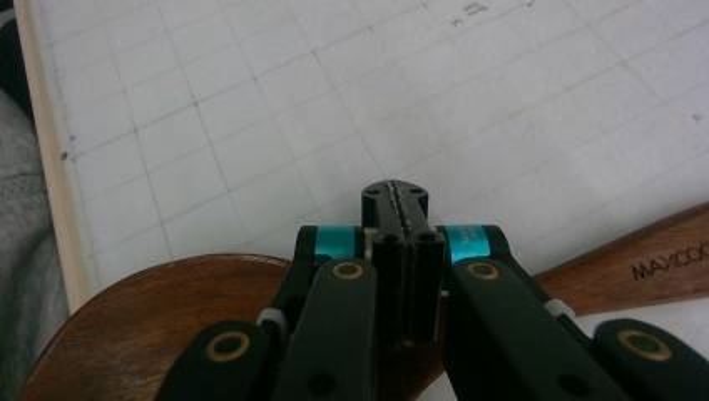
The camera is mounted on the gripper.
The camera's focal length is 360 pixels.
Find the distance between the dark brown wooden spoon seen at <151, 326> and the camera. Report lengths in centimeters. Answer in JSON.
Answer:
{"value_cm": 8.9}
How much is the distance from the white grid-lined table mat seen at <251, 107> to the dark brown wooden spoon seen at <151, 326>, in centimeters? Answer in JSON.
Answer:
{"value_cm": 7.7}
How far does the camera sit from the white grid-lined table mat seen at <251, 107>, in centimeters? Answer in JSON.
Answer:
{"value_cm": 13.0}
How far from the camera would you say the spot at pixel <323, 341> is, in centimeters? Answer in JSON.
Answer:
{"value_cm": 5.0}
